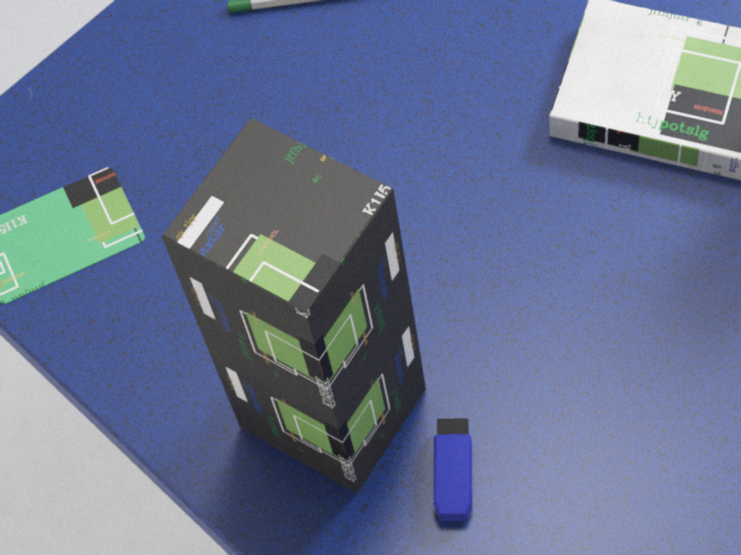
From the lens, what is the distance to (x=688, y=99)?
3.125ft

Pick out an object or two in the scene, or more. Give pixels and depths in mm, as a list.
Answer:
- card (64, 233): 975 mm
- box (302, 301): 708 mm

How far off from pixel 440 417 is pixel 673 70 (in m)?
0.234

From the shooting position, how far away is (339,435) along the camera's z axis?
820 millimetres

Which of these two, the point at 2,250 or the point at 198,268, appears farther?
the point at 2,250

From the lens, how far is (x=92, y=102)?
1.015 m

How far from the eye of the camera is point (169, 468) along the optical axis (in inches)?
35.60

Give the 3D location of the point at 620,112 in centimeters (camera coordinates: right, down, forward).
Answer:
(13.6, -8.9, 95.3)

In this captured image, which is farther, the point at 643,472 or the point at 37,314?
the point at 37,314

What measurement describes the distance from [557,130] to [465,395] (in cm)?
16.3

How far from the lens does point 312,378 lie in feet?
2.529

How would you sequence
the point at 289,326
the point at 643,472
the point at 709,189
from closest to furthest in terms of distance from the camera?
the point at 289,326 → the point at 643,472 → the point at 709,189

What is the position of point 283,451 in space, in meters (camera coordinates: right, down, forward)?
(-0.044, 0.089, 0.900)

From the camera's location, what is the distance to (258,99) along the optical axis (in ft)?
3.298

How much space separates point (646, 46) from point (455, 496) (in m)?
0.280

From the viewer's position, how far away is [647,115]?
0.950 metres

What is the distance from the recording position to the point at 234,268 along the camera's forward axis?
0.718 metres

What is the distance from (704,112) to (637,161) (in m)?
0.045
